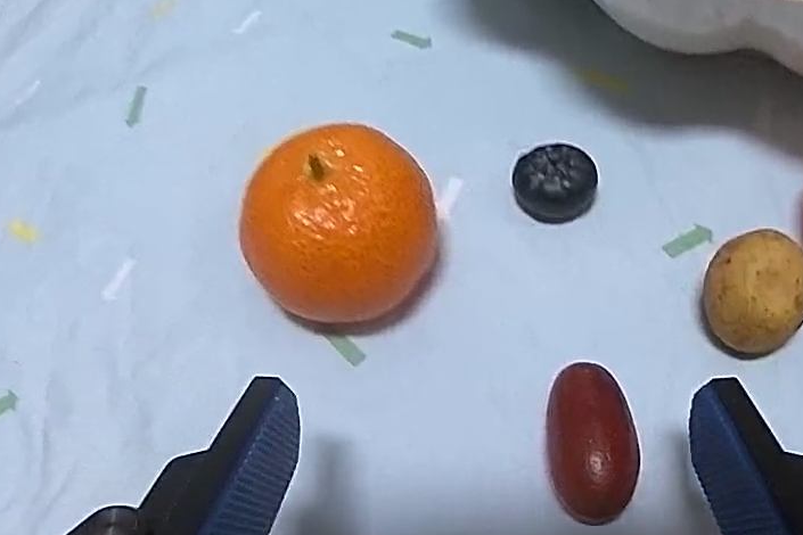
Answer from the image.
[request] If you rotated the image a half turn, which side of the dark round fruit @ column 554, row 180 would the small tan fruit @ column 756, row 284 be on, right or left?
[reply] left
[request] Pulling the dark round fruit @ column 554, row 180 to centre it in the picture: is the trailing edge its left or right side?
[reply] right
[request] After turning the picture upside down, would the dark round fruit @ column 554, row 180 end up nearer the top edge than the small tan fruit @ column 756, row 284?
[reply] no
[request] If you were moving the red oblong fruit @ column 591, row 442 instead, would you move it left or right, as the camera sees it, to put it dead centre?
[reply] left
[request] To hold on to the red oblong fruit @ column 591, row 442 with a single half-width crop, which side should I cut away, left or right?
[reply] left
